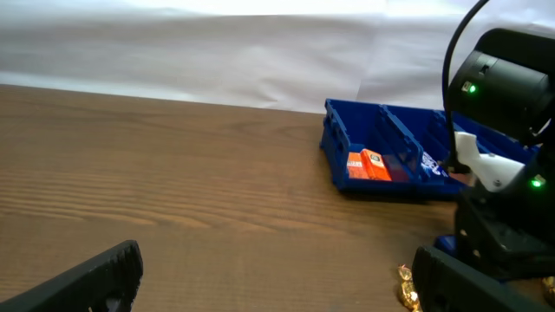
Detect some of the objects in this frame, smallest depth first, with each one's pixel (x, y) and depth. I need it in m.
blue plastic bin: [401, 134], 0.393 m
orange box: [355, 168], 0.401 m
orange box: [373, 162], 0.420 m

